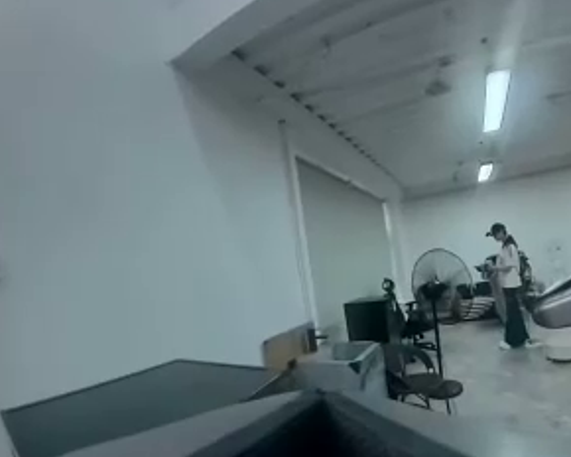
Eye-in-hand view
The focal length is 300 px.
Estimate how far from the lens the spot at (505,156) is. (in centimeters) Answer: approximately 423.1 cm
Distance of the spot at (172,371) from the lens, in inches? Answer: approximately 35.9 in
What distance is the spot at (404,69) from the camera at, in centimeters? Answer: approximately 233.4 cm
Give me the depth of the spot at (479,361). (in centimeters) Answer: approximately 315.5 cm
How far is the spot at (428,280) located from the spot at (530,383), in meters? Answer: approximately 1.589 m
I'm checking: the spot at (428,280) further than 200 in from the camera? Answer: no
